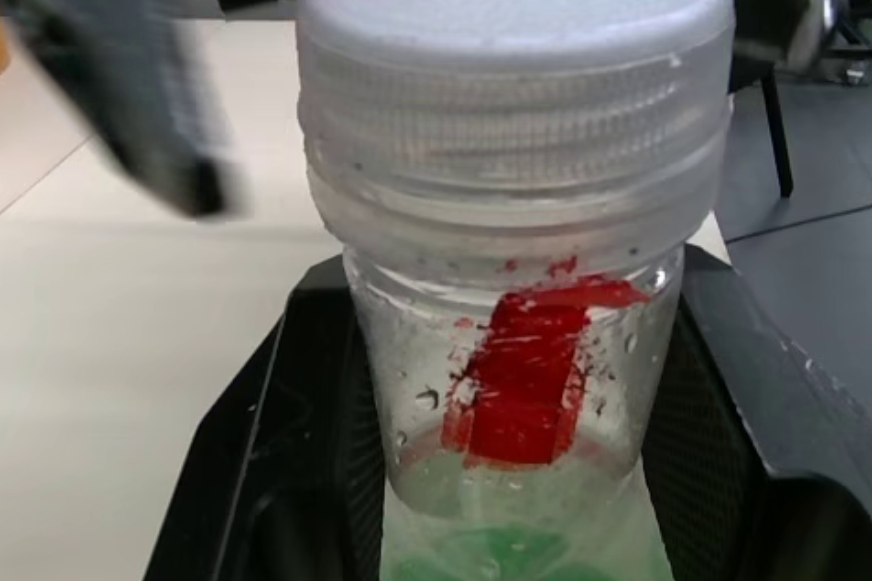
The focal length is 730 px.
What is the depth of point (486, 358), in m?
0.061
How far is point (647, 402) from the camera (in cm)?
7.0
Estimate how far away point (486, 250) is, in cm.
5.6
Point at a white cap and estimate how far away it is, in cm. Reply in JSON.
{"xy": [513, 92], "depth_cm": 5.1}
